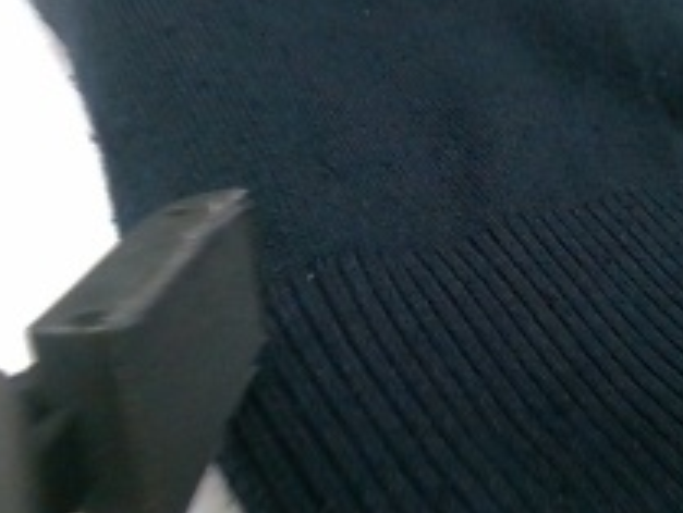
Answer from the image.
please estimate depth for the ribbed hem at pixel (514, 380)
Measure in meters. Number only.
0.140

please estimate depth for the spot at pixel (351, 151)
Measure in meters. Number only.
0.189

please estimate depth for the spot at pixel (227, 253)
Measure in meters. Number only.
0.099

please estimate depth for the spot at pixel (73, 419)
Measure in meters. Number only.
0.076

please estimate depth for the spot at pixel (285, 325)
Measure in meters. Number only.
0.142

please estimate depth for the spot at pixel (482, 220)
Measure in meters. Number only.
0.173

